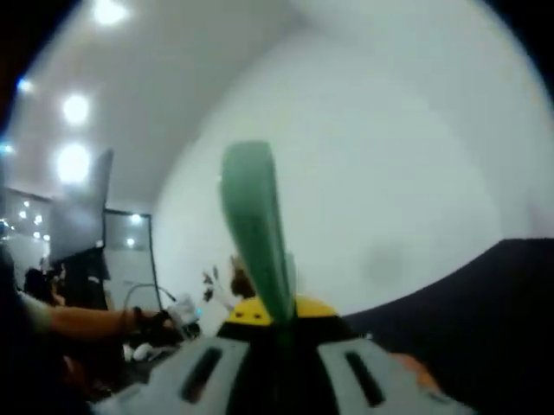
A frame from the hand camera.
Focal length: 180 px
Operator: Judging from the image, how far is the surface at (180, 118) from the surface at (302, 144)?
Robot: 52.8 inches
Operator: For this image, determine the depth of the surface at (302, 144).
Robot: 28.9 inches
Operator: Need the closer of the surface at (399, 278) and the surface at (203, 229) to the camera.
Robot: the surface at (399, 278)
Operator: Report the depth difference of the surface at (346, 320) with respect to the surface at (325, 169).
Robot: -7.5 inches
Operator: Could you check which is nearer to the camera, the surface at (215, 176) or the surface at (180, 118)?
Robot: the surface at (215, 176)
